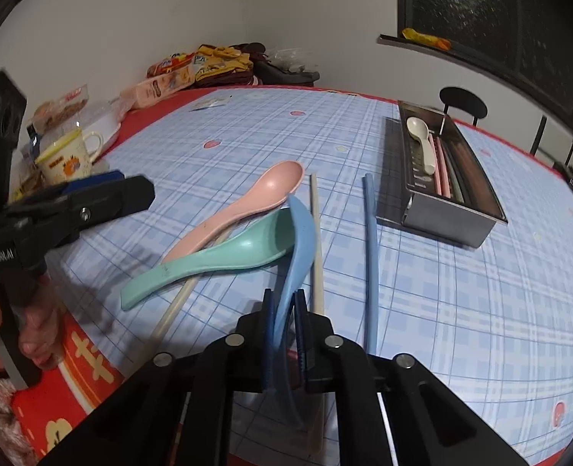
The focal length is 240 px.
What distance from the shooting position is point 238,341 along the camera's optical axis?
0.078 m

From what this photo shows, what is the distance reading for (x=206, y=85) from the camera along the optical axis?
68.2cm

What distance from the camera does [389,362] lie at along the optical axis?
0.224 ft

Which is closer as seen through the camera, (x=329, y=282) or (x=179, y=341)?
(x=179, y=341)

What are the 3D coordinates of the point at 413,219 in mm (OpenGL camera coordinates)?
(103, 11, -170)

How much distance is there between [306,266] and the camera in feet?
0.445

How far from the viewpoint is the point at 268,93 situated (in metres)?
0.485

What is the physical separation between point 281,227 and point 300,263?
3.8 cm

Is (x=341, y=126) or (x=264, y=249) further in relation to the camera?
(x=341, y=126)

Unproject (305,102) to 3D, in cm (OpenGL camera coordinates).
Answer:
(3.8, 25.9, -41.4)

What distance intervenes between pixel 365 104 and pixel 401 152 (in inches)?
8.85

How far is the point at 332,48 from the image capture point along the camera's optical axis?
36.45 inches

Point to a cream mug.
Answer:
(71, 161)

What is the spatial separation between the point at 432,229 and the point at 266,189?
0.147 metres

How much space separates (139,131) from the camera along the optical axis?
15.57 inches

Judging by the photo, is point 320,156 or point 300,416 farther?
point 320,156

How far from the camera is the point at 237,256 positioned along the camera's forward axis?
15.4 cm

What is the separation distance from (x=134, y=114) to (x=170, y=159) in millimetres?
472
